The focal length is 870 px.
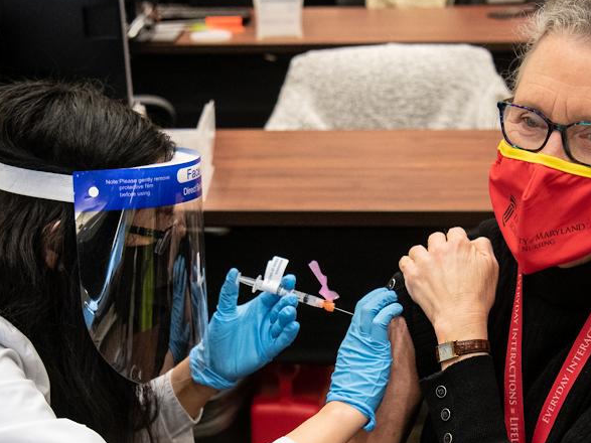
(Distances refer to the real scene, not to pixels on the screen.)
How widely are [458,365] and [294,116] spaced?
1.92m

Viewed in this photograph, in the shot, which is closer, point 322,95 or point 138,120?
point 138,120

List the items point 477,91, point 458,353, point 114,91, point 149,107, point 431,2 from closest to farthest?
point 458,353 < point 114,91 < point 477,91 < point 149,107 < point 431,2

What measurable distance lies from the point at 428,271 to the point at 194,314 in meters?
0.43

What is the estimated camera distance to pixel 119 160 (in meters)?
1.30

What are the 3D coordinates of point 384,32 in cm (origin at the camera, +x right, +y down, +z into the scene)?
(41, -87, 399)

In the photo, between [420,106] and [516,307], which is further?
[420,106]

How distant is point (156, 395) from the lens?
1755mm

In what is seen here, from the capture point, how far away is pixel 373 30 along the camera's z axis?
159 inches

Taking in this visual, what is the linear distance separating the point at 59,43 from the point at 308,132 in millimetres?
818

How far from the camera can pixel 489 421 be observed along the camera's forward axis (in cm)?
124

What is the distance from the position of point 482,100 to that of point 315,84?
0.59 m

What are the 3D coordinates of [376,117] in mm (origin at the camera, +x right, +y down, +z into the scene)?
(288, -372, 3099)

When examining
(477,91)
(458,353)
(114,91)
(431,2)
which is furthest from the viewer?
(431,2)

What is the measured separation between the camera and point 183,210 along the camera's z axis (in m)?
1.42

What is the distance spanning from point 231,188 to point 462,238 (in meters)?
1.09

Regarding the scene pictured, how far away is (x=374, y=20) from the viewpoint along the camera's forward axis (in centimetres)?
426

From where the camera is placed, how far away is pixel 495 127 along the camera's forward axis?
2952 millimetres

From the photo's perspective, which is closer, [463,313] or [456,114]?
[463,313]

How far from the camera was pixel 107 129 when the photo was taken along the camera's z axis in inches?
51.1

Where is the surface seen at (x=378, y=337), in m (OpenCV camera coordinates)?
(0.13, 0.19, 1.42)

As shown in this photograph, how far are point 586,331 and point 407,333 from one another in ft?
0.97

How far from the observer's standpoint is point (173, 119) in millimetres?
3443
